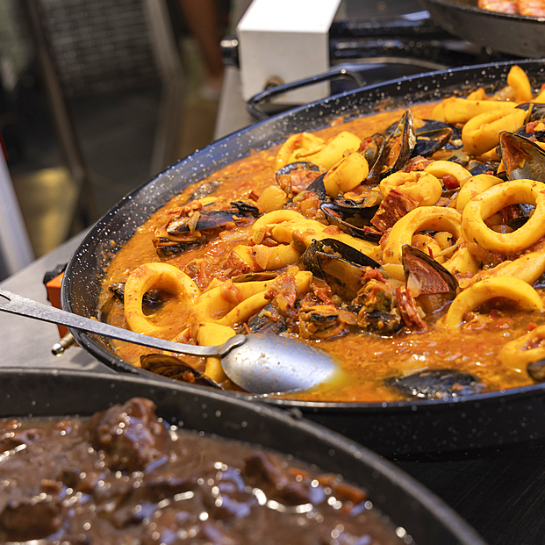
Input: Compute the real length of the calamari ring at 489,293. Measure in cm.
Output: 5.7
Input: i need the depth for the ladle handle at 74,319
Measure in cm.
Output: 59.5
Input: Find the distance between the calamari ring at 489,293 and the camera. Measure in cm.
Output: 65.2
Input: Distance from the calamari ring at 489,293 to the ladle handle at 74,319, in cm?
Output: 26.2
